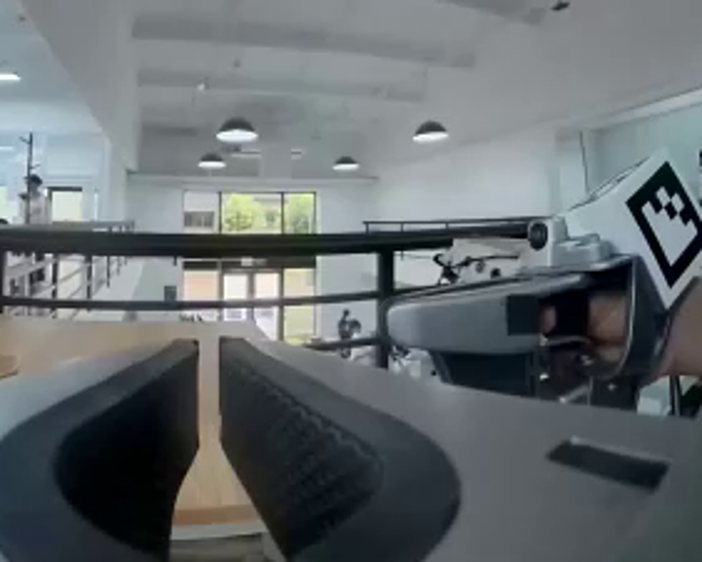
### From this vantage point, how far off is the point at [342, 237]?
That's 56.7 in.

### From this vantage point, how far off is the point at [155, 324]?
That's 39.8 in.

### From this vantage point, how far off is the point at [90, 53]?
That's 85.8 in.

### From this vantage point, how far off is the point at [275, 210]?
That's 249.9 in.

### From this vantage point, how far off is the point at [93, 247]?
That's 40.0 in.

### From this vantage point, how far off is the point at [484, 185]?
That's 250.0 in.

